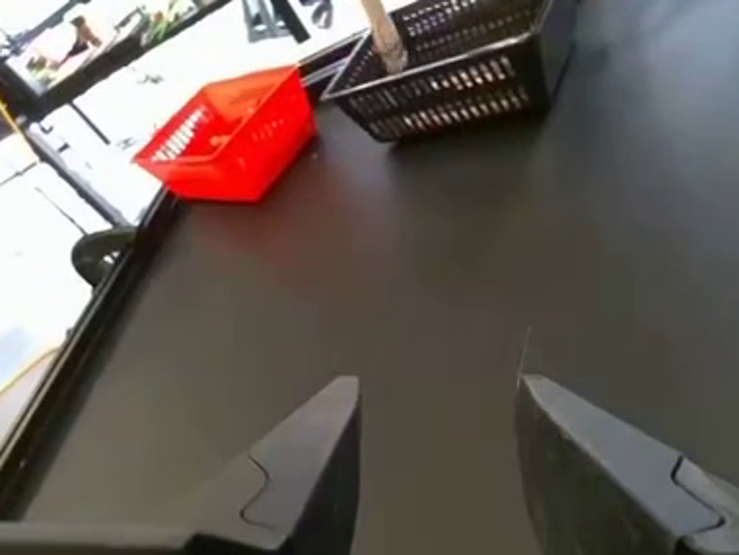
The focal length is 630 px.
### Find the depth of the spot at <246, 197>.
around 20.0in

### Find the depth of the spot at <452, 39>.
around 18.8in

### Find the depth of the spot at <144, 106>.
around 136.7in

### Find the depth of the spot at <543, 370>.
around 10.2in

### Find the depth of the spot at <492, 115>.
around 15.7in

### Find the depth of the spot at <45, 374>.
around 18.2in

